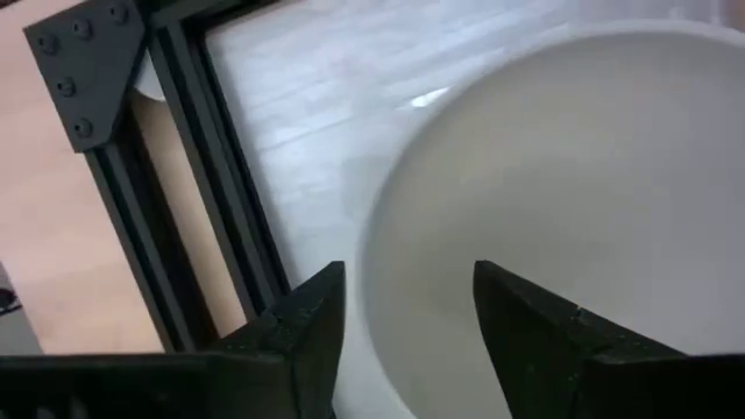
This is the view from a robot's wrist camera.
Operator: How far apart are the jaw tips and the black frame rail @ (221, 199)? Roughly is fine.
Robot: Approximately 5 in.
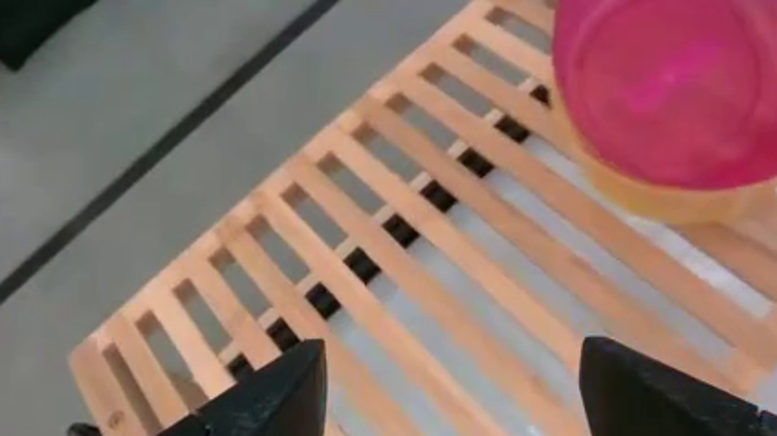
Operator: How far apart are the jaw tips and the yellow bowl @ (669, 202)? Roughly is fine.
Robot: Approximately 7 in.
